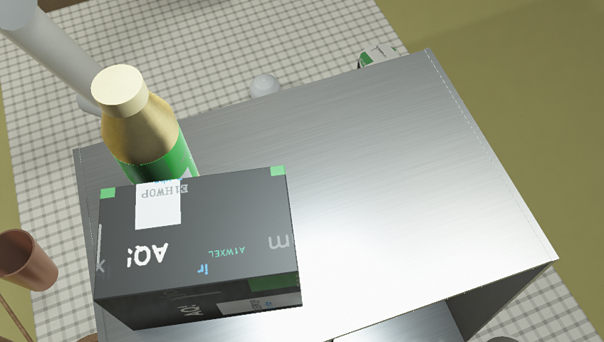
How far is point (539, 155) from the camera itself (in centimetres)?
208.5

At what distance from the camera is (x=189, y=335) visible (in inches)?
14.29

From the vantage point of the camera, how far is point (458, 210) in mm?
403

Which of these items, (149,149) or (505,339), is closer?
(149,149)

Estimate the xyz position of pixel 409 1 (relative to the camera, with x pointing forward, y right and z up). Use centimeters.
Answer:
(253.0, 51.4, 81.1)

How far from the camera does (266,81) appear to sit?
108.8 centimetres

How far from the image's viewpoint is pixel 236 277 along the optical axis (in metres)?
0.305

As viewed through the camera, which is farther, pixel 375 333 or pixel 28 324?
pixel 28 324

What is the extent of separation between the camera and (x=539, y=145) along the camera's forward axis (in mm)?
2108

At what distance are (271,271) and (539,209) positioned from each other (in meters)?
1.898

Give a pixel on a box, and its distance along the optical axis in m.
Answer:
(196, 249), 0.314 m

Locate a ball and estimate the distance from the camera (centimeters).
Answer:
[263, 85], 108.5 centimeters

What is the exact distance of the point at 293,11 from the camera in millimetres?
1277

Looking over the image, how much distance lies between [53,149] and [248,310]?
0.895 meters

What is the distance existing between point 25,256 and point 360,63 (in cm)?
67.0

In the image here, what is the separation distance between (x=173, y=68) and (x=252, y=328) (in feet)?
3.080

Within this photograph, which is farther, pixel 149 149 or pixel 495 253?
pixel 495 253

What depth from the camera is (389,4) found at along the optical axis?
8.284 feet

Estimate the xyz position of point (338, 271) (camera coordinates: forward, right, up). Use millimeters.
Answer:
(382, 27, -72)
